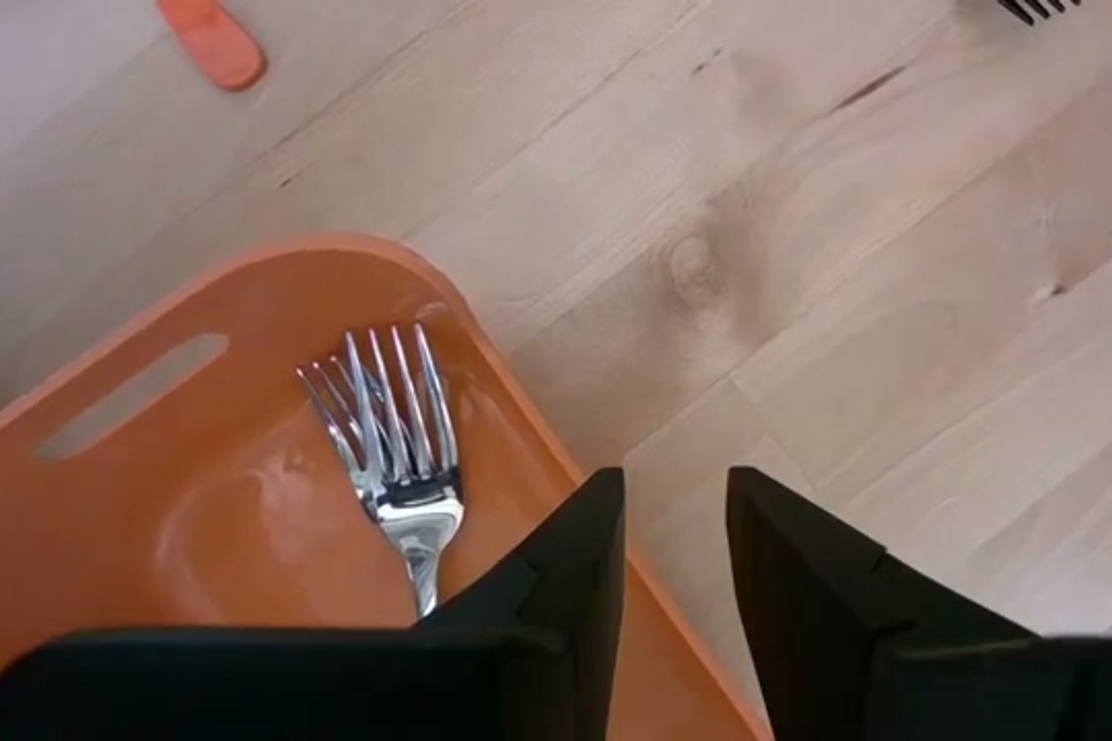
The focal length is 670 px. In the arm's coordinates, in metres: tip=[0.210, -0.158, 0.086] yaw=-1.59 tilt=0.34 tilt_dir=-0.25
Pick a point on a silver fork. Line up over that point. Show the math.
Silver fork: pixel (392, 445)
Going straight down, the gripper lands at: (618, 434)
Gap right in the picture ≈ -0.068 m
Gap up in the picture ≈ -0.002 m
Picture right, in the arm's axes = (cos(yaw), sin(yaw)) = (cos(-1.59), sin(-1.59)) = (-0.019, -1.000)
Picture up, in the arm's axes = (-sin(yaw), cos(yaw)) = (1.000, -0.019)
Move = gap right · picture right + gap up · picture up = -0.068 · (-0.019, -1.000) + (-0.002) · (1.000, -0.019) = (-0.001, 0.068) m
New position = tip + move = (0.210, -0.158) + (-0.001, 0.068) = (0.209, -0.090) m
Length of the move = √((-0.001)² + 0.068²) = 0.068 m
Lined up before the move (within 0.02 m)? 0.068 ≥ 0.02, so no
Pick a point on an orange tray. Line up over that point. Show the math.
Orange tray: pixel (132, 495)
Going straight down, the gripper lands at: (618, 434)
Gap right in the picture ≈ -0.136 m
Gap up in the picture ≈ -0.014 m
Picture right, in the arm's axes = (cos(yaw), sin(yaw)) = (cos(-1.59), sin(-1.59)) = (-0.019, -1.000)
Picture up, in the arm's axes = (-sin(yaw), cos(yaw)) = (1.000, -0.019)
Move = gap right · picture right + gap up · picture up = -0.136 · (-0.019, -1.000) + (-0.014) · (1.000, -0.019) = (-0.011, 0.136) m
New position = tip + move = (0.210, -0.158) + (-0.011, 0.136) = (0.199, -0.022) m
Length of the move = √((-0.011)² + 0.136²) = 0.136 m
Lined up before the move (within 0.02 m)? 0.136 ≥ 0.02, so no
